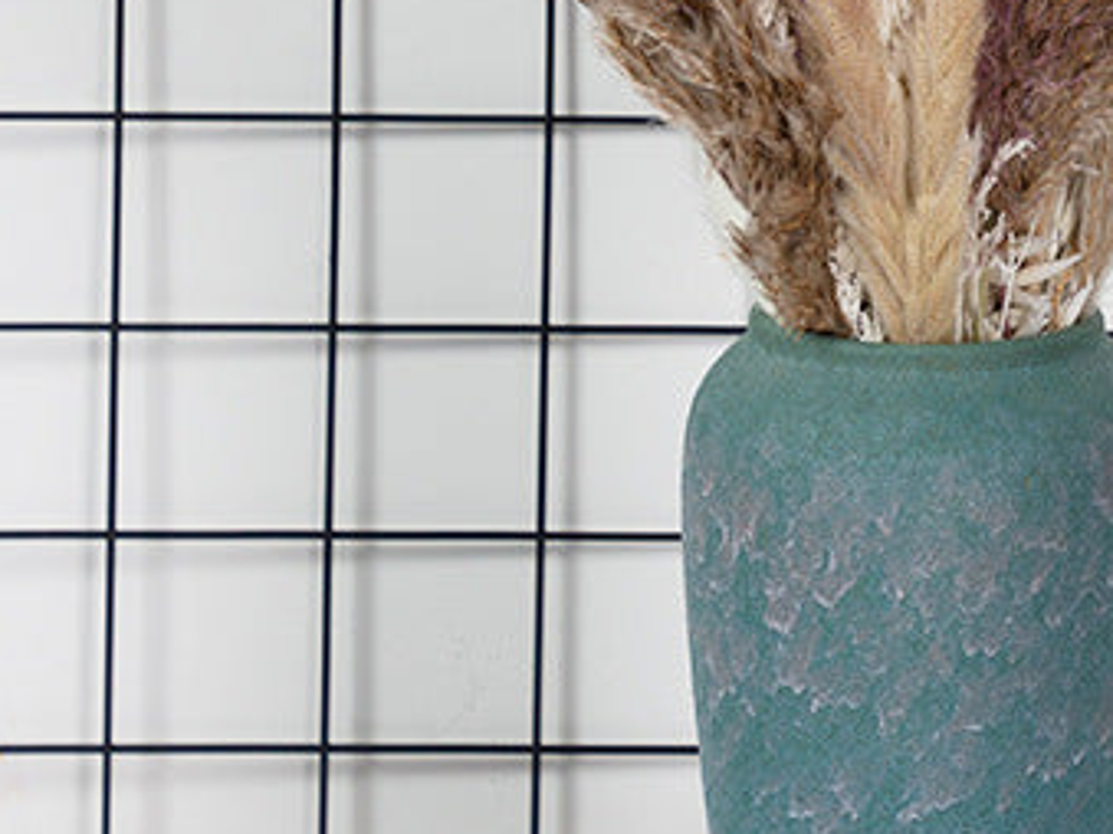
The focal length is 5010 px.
Quick one: depth of the vase rim, in m? Answer in a sentence. Answer: It's 1.28 m away.
Which sits further from the lens, the teal ceramic vase or the point at <106, 474>? Answer in a sentence. Answer: The more distant is the point at <106, 474>.
Between the vase rim at <927, 352> and the teal ceramic vase at <920, 737>, how far is it, in m? Tell me briefly. Answer: Estimated: 0.10 m.
I'd like to know which is nearer the camera: the point at <201, 655> or the point at <1039, 461>. Tell me briefly. Answer: The point at <1039, 461>, by the look of it.
Tell me if the point at <132, 247> is beyond 0.8 m from the camera. Answer: Yes
Next, the distance between the point at <1039, 461> and the point at <132, 247>. [m] Answer in a sentence. Answer: The distance is about 0.50 m.
